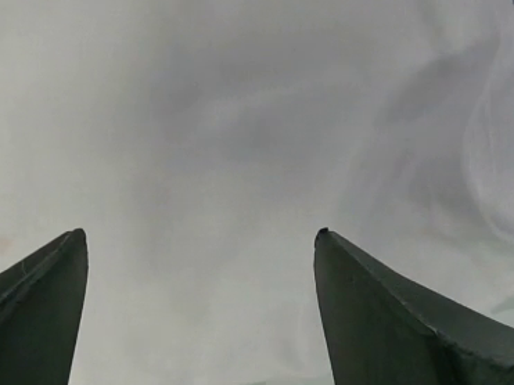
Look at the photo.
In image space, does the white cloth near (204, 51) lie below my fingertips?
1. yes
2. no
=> 2. no
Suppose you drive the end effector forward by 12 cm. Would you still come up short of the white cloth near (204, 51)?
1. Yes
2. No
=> 2. No
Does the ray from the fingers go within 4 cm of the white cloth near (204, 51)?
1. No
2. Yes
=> 2. Yes
